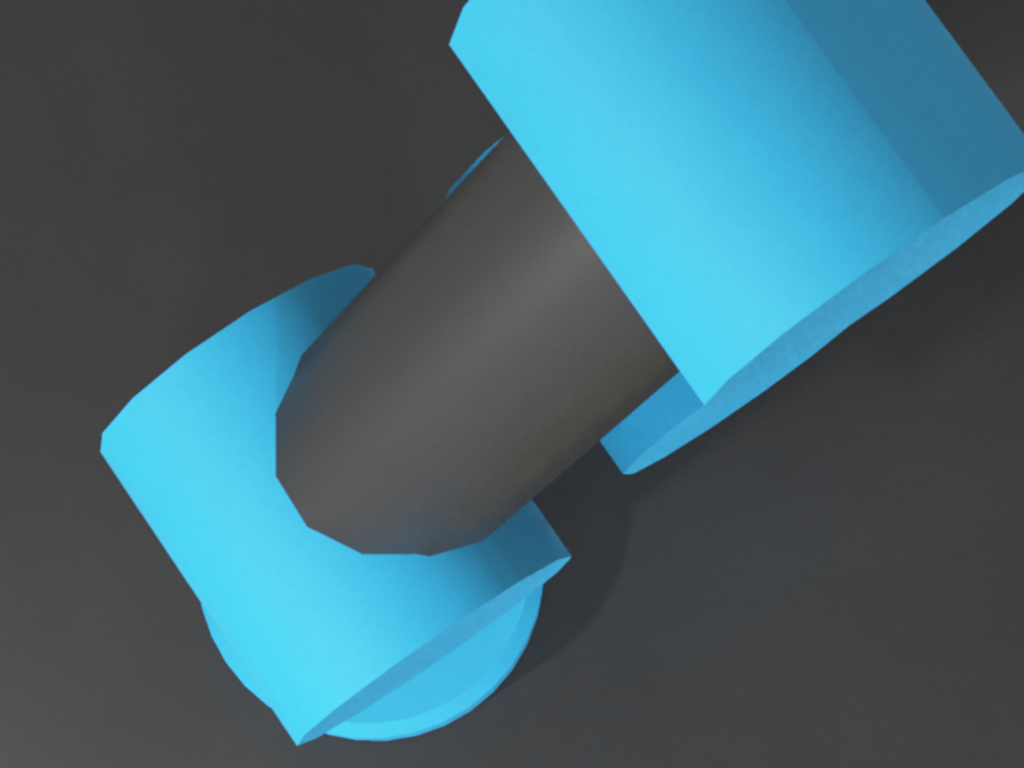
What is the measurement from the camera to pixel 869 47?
452mm

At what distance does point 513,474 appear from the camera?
54.0 cm

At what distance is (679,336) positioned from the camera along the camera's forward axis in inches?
18.44

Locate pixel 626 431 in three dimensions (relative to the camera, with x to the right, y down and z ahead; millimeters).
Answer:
(28, 11, 645)

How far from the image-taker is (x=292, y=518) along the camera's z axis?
1.873 feet

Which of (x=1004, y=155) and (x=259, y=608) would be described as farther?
(x=259, y=608)

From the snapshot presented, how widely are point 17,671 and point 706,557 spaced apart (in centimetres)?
20.4

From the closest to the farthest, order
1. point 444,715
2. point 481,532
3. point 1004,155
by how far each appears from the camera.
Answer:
point 1004,155
point 481,532
point 444,715

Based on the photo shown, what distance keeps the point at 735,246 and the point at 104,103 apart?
1.301ft

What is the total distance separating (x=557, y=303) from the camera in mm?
496

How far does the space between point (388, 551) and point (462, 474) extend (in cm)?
3.6

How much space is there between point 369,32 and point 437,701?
20.7cm

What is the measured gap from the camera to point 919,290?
0.80 meters

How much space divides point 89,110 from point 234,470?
10.31 inches

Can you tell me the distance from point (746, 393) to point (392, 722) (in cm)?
14.7

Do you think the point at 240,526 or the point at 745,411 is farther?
the point at 745,411

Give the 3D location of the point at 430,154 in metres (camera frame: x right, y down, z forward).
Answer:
(-0.025, -0.069, 0.804)

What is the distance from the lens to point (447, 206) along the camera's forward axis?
525 mm

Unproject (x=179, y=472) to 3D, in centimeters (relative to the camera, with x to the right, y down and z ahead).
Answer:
(-7.2, 1.9, 58.0)

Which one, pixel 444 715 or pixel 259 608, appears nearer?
pixel 259 608

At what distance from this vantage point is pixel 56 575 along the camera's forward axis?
784 mm

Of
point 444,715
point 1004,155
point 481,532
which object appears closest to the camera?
point 1004,155

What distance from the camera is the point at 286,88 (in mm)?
808
